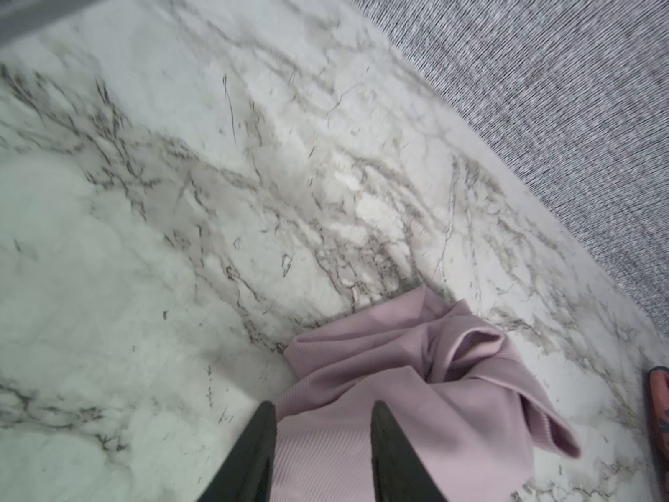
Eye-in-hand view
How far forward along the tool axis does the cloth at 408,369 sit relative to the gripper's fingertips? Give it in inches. 2.3
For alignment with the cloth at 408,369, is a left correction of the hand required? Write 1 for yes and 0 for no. 0
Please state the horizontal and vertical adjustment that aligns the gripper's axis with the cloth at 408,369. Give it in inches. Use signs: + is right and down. (2.1, 1.6)
